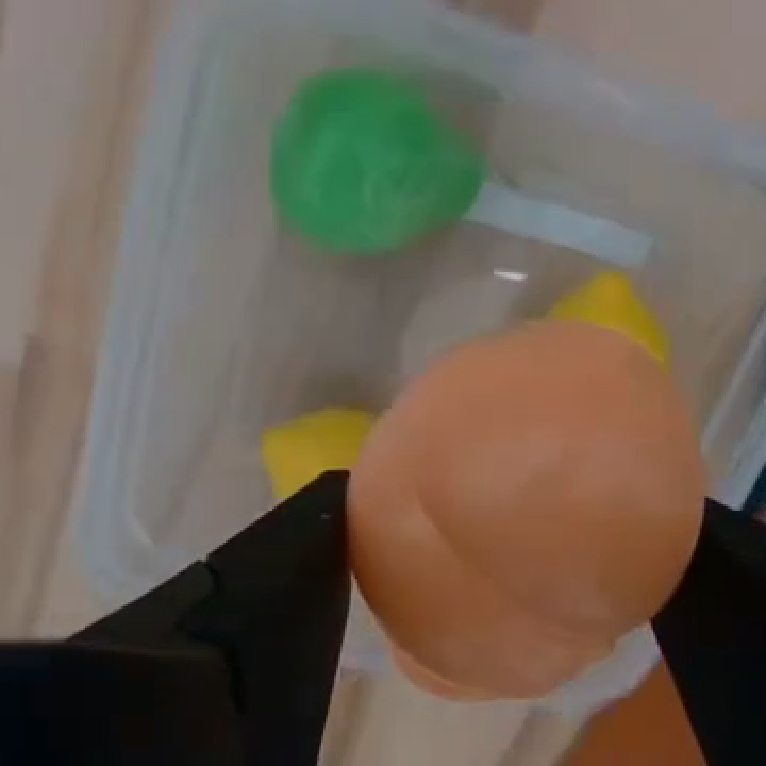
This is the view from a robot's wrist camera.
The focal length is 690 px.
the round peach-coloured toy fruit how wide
Approx. 1.8 inches

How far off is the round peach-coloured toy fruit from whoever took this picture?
Approx. 3.2 inches

